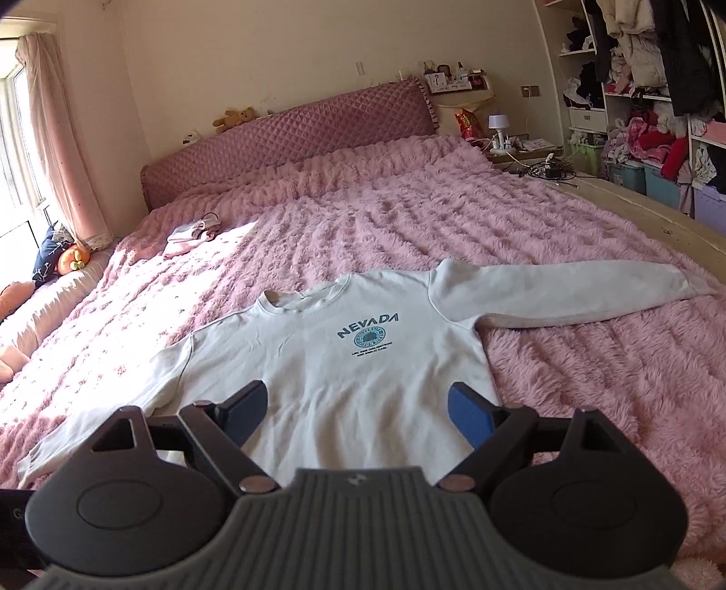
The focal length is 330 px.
Question: The quilted headboard at (x=291, y=136) is how far from the camera? A rough figure will do. Tell me briefly.
Answer: 1.9m or so.

Question: what is distance of the lamp at (x=499, y=132) to the camera
A rough figure will do. Tell me briefly.
Answer: Depth: 1.4m.

Question: Assess if the small folded pink garment at (x=191, y=234) is at a larger distance from the camera than pixel (x=343, y=135). (yes/no)
Answer: No.

Question: Say whether pixel (x=457, y=448) is located less than 0.66m from the camera that shot this. (yes/no)
Answer: Yes.

Question: Of the two, pixel (x=390, y=333) and pixel (x=246, y=89), which one is farther back? Tell me briefly.
Answer: Pixel (x=246, y=89).

Question: I'm trying to figure out how much farther back pixel (x=477, y=122) is than pixel (x=131, y=254). Any idea? A rough figure will do. Tell me briefly.
Answer: 0.4m.

